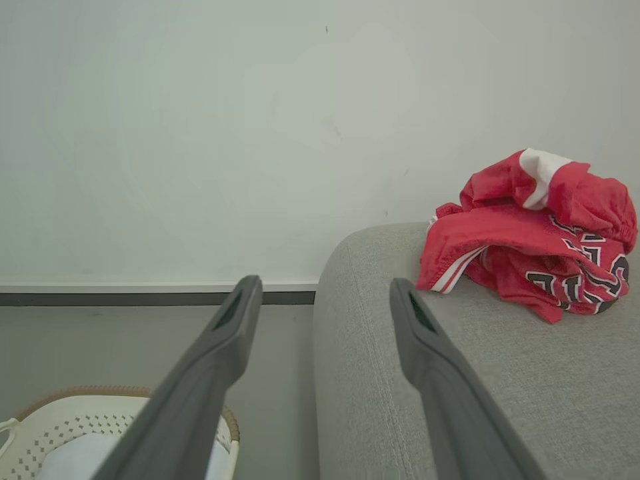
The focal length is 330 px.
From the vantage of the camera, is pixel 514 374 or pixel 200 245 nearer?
pixel 514 374

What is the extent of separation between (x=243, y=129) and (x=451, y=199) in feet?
1.532

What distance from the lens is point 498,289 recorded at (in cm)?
29.4

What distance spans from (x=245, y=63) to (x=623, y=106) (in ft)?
2.520

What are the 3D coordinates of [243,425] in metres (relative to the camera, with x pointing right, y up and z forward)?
(-0.137, -0.326, 0.544)

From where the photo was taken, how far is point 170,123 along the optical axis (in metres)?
0.626

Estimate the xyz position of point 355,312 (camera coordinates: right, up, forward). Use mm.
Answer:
(37, -78, 345)

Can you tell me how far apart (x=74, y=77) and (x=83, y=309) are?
0.528m

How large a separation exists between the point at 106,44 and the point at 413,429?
72.0 cm

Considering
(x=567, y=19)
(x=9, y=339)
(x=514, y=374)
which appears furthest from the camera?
(x=9, y=339)

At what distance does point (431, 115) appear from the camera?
2.116ft

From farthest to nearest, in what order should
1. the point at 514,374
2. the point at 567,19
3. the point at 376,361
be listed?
the point at 567,19, the point at 376,361, the point at 514,374

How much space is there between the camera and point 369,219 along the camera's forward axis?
29.13 inches

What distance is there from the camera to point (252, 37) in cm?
57.2

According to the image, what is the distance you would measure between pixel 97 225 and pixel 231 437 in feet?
1.857

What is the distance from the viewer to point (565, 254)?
0.241 metres

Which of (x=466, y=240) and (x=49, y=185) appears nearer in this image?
(x=466, y=240)

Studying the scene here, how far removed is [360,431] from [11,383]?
0.737m

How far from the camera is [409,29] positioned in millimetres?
577

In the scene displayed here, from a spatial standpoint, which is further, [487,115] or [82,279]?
[82,279]

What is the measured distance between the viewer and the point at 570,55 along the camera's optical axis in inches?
23.78

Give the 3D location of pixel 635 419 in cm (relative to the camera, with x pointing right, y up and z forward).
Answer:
(20.7, -11.7, 18.7)

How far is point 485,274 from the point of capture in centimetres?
31.7
